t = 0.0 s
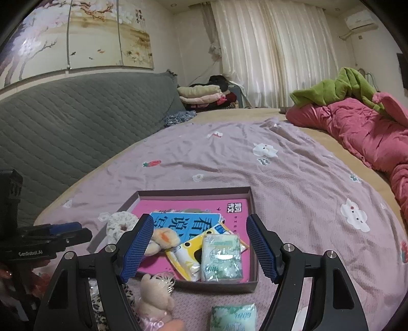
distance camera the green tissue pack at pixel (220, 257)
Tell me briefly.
Roughly 189 mm.
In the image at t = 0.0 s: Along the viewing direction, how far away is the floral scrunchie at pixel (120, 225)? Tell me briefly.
It's 289 mm away.
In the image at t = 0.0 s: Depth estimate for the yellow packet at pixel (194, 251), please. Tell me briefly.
The camera is 227 mm from the yellow packet at pixel (194, 251).
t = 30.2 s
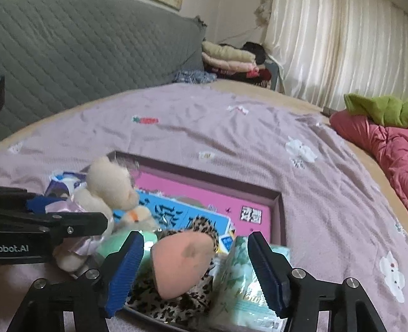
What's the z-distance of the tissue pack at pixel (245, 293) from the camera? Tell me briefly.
About 110 mm.
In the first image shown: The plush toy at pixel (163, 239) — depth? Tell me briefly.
Maybe 232 mm.
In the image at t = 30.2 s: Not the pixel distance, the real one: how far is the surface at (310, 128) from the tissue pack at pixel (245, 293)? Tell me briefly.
Estimated: 714 mm.
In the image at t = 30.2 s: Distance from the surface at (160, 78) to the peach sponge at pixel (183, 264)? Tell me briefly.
I'd say 1226 mm.
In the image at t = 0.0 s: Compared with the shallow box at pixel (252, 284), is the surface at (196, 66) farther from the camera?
Yes
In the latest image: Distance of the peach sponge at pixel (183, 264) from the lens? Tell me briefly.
106 mm.
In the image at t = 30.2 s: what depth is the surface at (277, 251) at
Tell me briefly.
Estimated at 145 mm.
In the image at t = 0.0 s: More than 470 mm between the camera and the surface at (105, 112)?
Yes
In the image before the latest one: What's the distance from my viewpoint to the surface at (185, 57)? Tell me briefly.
It's 2279 mm away.
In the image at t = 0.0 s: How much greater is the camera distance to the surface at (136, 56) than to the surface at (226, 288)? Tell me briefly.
1063 mm behind.
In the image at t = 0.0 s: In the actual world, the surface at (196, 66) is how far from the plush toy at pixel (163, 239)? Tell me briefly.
Approximately 2928 mm.
